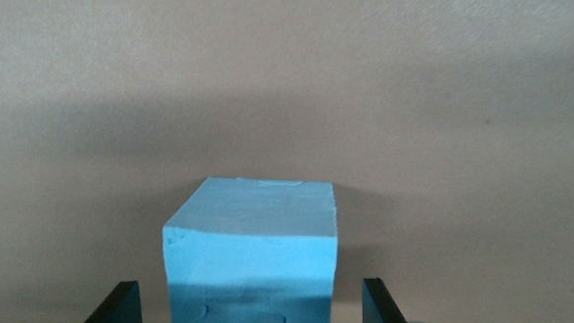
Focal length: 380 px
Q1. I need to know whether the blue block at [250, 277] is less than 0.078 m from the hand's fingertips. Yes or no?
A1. Yes

